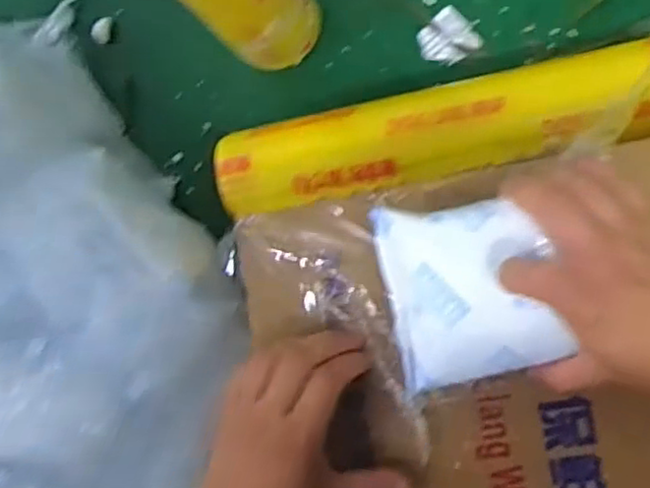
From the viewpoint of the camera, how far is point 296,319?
46.5cm

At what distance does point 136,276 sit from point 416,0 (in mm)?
380

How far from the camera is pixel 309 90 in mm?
706

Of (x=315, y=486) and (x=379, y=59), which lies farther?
(x=379, y=59)

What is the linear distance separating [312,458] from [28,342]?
0.260 meters

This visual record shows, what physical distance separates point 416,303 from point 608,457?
0.164 m

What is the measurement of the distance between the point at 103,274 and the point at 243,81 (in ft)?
0.865

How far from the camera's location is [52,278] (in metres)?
0.572

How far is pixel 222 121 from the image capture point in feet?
2.353

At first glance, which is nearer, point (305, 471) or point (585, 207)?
point (585, 207)

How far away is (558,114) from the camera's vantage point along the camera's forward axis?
0.551 metres

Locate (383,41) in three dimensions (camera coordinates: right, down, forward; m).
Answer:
(0.059, -0.204, 0.680)

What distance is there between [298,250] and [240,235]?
45mm

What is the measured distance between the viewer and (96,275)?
0.563 m

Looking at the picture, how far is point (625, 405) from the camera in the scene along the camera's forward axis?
429mm

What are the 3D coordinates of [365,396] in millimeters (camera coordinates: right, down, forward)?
(28, 104, 460)

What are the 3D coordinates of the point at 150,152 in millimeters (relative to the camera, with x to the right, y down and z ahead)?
(-181, -95, 714)

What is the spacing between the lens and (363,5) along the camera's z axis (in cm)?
68.1

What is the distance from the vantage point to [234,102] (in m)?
0.714

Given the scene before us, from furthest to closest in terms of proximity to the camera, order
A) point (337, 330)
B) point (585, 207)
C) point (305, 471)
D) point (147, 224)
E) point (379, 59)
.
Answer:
point (379, 59), point (147, 224), point (337, 330), point (305, 471), point (585, 207)

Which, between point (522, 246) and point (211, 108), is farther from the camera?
point (211, 108)

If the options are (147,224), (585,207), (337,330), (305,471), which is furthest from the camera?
(147,224)

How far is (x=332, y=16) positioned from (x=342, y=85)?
70 millimetres
